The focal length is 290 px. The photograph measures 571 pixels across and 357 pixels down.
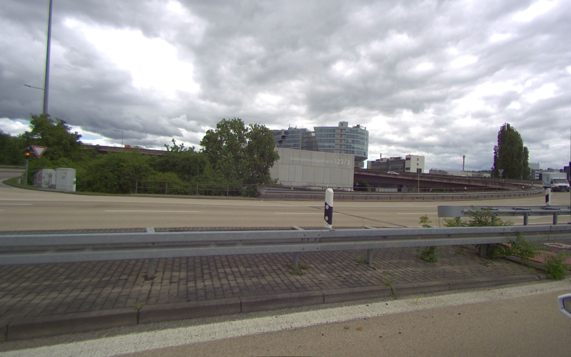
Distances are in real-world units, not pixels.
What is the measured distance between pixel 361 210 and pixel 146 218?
9.22 m

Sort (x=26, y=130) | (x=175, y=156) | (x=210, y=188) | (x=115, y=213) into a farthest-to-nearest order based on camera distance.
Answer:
(x=26, y=130)
(x=175, y=156)
(x=210, y=188)
(x=115, y=213)

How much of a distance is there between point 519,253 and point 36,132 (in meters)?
39.7

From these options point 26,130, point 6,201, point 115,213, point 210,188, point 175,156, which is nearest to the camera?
point 115,213

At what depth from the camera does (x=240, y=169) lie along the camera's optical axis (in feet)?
174

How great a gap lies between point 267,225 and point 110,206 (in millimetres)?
6806

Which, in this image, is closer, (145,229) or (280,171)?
(145,229)

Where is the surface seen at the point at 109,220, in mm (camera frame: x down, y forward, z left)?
(1027, 7917, 4809)

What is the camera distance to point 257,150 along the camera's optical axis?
192ft

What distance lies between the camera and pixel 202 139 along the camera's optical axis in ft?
183

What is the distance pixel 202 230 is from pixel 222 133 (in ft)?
178

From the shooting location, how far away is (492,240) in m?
5.40

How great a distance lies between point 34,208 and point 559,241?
50.3ft

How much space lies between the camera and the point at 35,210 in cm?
919

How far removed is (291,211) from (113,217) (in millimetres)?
6480

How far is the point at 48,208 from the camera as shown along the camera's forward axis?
957 cm

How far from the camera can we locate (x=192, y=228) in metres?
6.66

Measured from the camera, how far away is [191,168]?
26623mm

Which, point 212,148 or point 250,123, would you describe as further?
point 250,123

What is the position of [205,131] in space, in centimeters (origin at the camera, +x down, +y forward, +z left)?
(-883, 5502, 1553)

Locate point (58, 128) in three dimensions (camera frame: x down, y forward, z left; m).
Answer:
(-5.33, 31.18, 24.45)

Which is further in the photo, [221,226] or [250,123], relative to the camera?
[250,123]

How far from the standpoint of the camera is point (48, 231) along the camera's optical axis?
5.75 m
